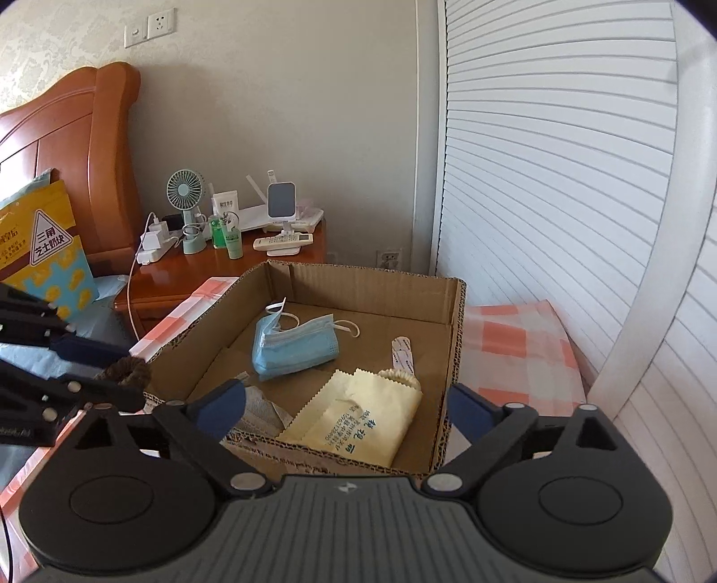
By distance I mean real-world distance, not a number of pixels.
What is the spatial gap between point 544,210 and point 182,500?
1.704 ft

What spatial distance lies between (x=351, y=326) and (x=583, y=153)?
36.7 centimetres

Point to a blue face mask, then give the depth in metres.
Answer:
(293, 348), 0.305 metres

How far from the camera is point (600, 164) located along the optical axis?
27.9 centimetres

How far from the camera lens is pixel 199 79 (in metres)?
0.691

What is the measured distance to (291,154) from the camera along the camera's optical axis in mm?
850

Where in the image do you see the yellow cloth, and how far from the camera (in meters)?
[359,415], 0.271 meters

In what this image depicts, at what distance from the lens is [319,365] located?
0.333 meters

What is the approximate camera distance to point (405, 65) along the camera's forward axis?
72.0 cm

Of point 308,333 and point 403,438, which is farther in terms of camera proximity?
point 308,333

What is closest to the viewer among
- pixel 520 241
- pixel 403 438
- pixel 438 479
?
pixel 438 479

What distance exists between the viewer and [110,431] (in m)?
0.071

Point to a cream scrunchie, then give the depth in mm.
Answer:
[400,376], 289 mm

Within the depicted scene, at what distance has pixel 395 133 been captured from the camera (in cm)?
83.1

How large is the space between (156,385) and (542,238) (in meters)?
0.525

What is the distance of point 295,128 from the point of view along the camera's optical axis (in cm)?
80.9

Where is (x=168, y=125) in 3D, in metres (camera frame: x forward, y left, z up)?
(0.749, 0.516, 0.517)

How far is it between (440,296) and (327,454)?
0.244 meters

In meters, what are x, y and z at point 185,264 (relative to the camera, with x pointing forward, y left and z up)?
(0.711, 0.382, 0.098)

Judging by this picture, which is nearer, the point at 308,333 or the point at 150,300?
the point at 308,333
